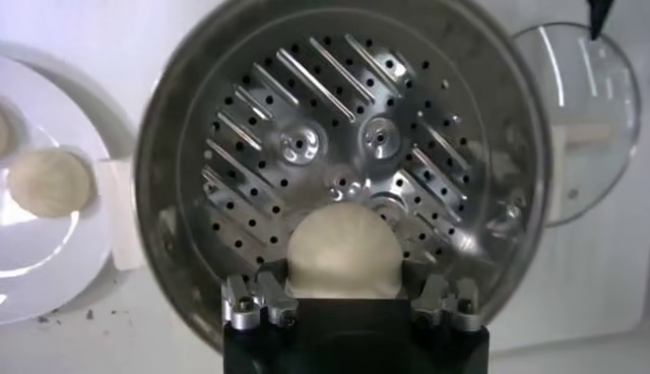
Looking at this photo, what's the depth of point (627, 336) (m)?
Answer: Point (627, 336) sits about 0.555 m away.
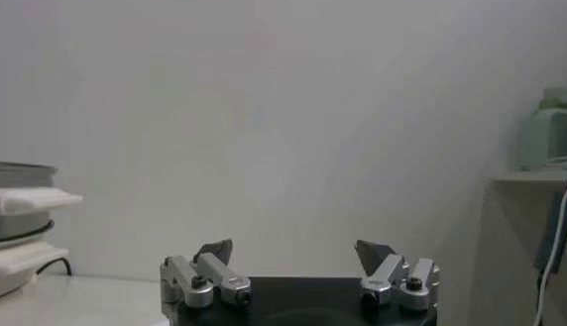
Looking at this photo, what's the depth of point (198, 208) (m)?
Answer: Point (198, 208) sits about 0.663 m away.
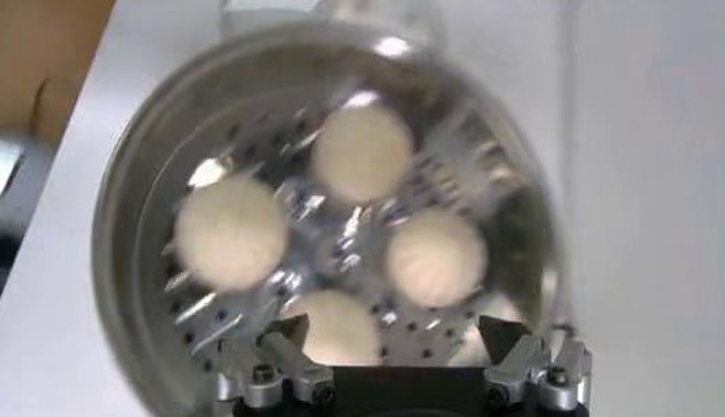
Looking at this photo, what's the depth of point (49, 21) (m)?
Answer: Point (49, 21) sits about 1.265 m away.
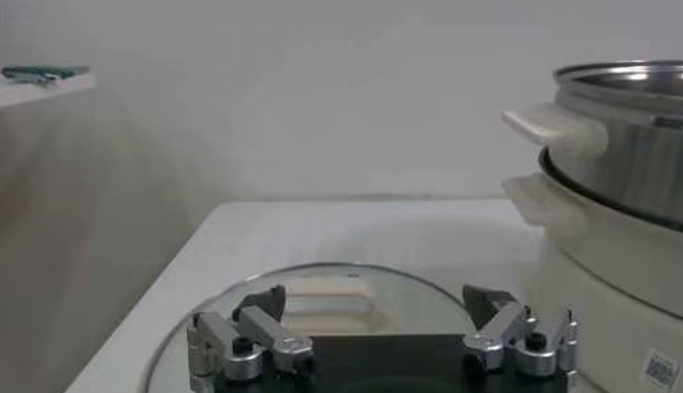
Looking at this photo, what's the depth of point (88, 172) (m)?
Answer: Point (88, 172) sits about 0.707 m away.
